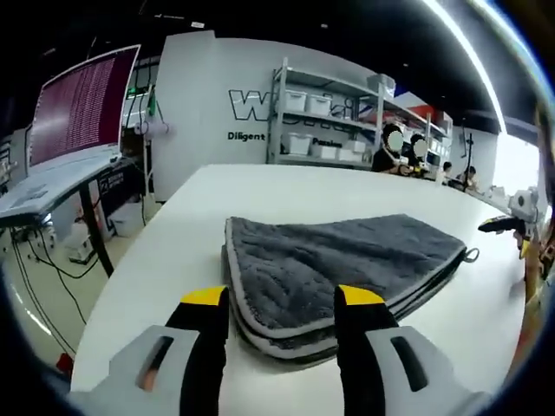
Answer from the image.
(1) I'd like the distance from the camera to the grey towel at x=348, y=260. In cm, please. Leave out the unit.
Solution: 19.4
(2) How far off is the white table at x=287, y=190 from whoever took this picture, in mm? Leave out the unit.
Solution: 553
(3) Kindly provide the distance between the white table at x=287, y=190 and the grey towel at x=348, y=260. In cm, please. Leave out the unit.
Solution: 38.0
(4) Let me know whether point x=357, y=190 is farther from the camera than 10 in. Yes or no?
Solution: Yes
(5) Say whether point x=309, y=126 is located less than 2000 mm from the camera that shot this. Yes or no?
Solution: No
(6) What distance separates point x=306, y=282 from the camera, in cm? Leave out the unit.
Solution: 15.1
